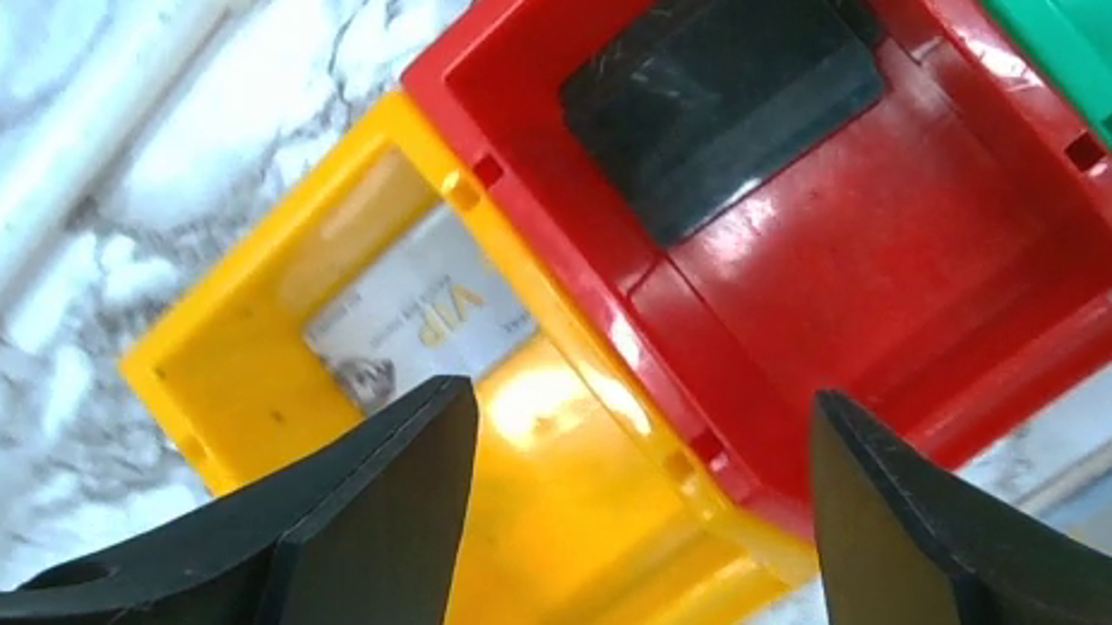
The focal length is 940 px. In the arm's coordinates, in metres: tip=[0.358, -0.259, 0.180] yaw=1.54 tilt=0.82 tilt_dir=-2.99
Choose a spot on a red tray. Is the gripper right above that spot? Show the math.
Red tray: at (957, 258)
Going straight down, the gripper lands at: (748, 320)
Offset right in the picture ≈ 0.065 m
Offset up in the picture ≈ 0.020 m
Picture right, in the arm's axes = (cos(yaw), sin(yaw)) = (cos(1.54), sin(1.54)) = (0.031, 1.000)
Picture up, in the arm's axes = (-sin(yaw), cos(yaw)) = (-1.000, 0.031)
Move = offset right × picture right + offset up × picture up = 0.065 × (0.031, 1.000) + 0.020 × (-1.000, 0.031) = (-0.018, 0.066) m
Target = tip + move = (0.358, -0.259) + (-0.018, 0.066) = (0.340, -0.193) m
Distance to move = √((-0.018)² + 0.066²) = 0.068 m
Lined up (within 0.02 m)? 0.068 ≥ 0.02, so no
